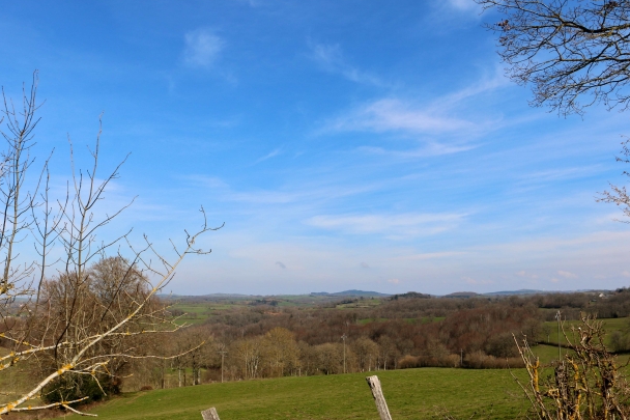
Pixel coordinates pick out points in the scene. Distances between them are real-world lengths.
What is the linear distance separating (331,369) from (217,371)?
51.7 feet

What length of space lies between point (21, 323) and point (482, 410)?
15.7 meters

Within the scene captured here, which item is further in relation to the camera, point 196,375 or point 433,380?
point 196,375

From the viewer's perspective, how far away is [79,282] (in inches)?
154

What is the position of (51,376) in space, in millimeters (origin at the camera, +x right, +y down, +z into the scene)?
(-2073, 1317, 3755)

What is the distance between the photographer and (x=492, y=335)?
6867 cm

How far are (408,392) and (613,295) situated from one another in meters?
53.5

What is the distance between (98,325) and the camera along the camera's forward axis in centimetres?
450

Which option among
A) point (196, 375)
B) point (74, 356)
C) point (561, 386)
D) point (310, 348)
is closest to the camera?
point (74, 356)

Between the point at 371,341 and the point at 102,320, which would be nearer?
the point at 102,320

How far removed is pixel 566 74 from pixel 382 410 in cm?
719

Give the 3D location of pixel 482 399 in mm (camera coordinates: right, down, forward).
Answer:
(7357, 8336, 20268)

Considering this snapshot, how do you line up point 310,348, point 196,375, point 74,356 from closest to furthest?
point 74,356 → point 196,375 → point 310,348

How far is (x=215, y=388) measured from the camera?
39.5 metres

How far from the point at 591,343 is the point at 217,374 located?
61.8 meters

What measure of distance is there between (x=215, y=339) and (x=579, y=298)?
5804 cm

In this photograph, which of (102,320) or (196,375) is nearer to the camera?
(102,320)

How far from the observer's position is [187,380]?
5855 cm

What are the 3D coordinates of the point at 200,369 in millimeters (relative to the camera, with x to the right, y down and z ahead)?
(-14293, 20026, 59104)

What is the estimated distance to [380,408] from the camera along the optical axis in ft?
18.8

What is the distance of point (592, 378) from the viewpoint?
6772mm

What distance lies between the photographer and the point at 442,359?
212 ft

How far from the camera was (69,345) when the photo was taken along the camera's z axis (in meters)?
4.12
